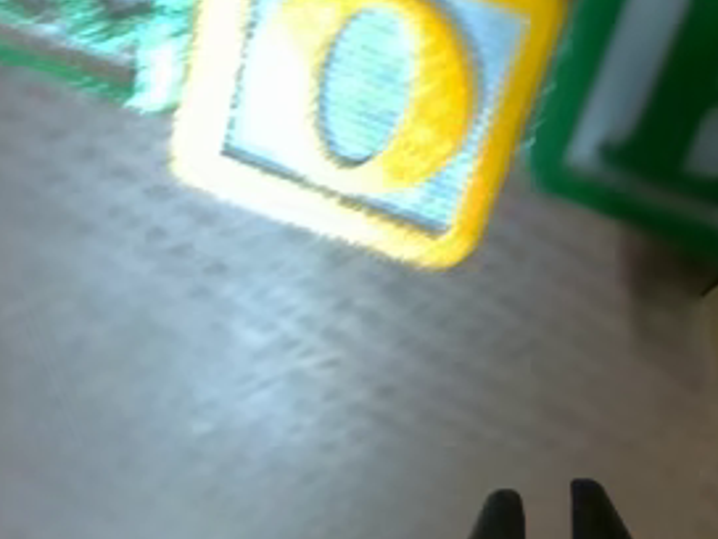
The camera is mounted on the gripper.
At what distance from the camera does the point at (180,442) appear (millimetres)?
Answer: 144 mm or so.
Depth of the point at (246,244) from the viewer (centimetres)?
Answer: Approximately 12.3 cm.
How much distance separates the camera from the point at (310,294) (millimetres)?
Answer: I'd estimate 125 mm.
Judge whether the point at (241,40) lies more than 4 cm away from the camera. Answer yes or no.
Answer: Yes.
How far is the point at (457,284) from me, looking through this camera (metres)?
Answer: The point at (457,284) sits about 0.118 m away.
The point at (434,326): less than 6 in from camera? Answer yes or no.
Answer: Yes.
